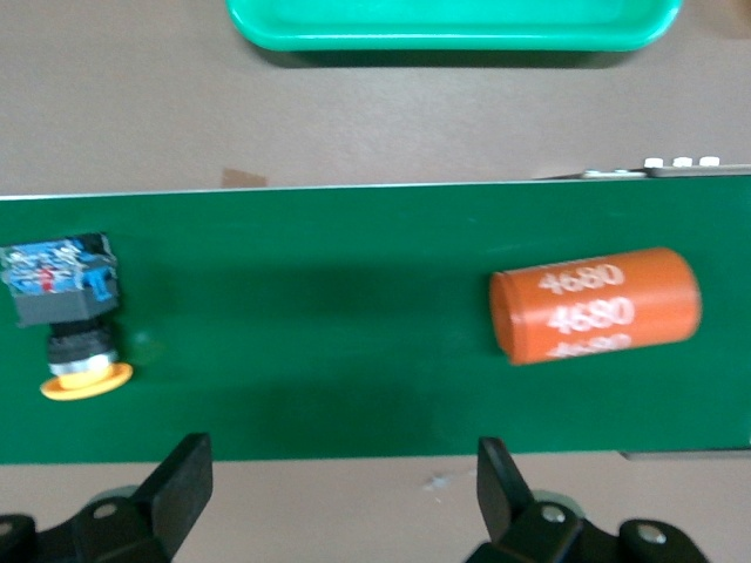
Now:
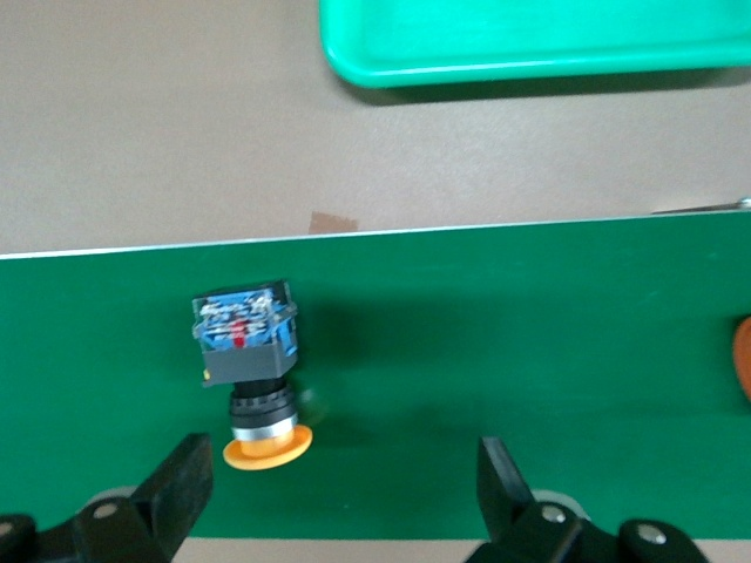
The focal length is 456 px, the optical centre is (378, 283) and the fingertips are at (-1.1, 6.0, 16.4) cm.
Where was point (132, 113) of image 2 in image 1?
[37, 59]
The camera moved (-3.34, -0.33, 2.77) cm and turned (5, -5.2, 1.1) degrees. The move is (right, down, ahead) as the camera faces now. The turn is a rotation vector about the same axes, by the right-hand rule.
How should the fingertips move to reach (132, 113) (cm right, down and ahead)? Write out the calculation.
Same point in image 1: (37, 59)
Lens distortion: small
With the camera's turn undone = (37, 59) rotated by (-5, 5.2, -1.1) degrees = (105, 123)
Parallax in x = 105 - 132 = -27 px
Pixels from centre = 105 - 378 = -273 px
Depth = (focal length · move right - pixels from centre · move ahead) / parallax = (456 · (-3.34) - (-273) · 2.77) / (-27) = (-1523.04 - (-756.21)) / (-27) = -766.83 / (-27) = 28.4 cm
Right of the camera ≈ -15.6 cm
Down from the camera ≈ -10.7 cm
Offset = (right, down, depth) - fingertips = (-15.6, -10.7, 28.4) - (-1.1, 6.0, 16.4) = (-14.5, -16.7, 12.0) cm
Is that point where the fingertips would close? no
